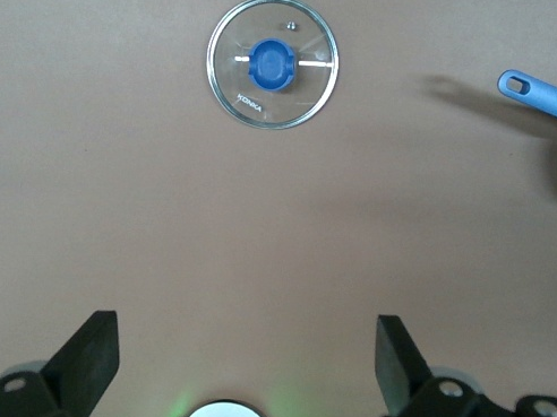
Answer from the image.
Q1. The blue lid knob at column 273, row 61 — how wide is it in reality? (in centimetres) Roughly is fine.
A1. 5 cm, roughly.

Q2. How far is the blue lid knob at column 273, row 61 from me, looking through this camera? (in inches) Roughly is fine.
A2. 21 in from the camera.

